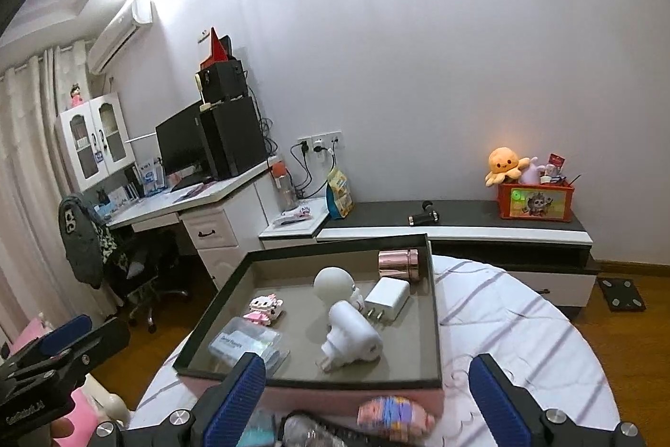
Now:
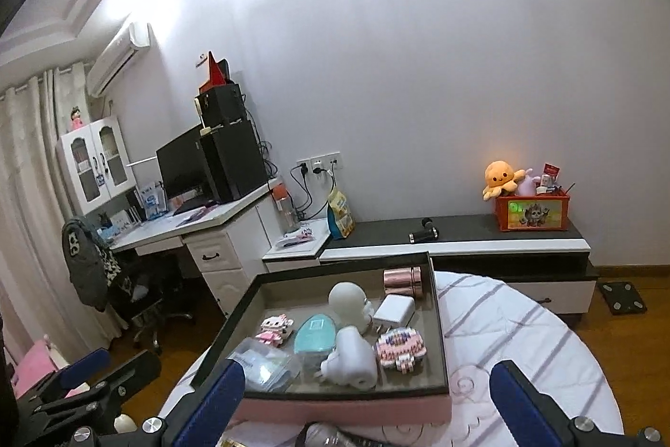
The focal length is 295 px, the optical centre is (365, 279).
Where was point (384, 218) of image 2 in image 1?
[384, 199]
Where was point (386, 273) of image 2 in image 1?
[382, 255]
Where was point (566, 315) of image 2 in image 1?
[565, 308]
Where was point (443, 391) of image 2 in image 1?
[436, 384]
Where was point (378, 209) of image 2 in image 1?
[379, 190]
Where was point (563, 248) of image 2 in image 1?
[564, 240]
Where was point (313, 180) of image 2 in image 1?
[313, 158]
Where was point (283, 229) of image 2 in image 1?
[281, 207]
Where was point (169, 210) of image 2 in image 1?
[167, 187]
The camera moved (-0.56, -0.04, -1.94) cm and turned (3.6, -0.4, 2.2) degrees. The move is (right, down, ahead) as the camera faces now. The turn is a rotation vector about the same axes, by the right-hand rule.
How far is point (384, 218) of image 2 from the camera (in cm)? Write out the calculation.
Match in image 1: (384, 199)
Lens distortion: small
Without the rotation = (384, 199) rotated by (-3.6, 0.4, -2.2) degrees = (383, 218)
Disparity in x = 383 - 384 = -1 px, too small to triangulate
Depth ≈ 148.9 cm
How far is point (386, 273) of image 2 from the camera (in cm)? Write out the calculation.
Match in image 1: (382, 255)
Lens distortion: small
Without the rotation = (382, 255) rotated by (-3.6, 0.4, -2.2) degrees = (383, 273)
Disparity in x = 383 - 386 = -3 px, too small to triangulate
Depth ≈ 39.9 cm
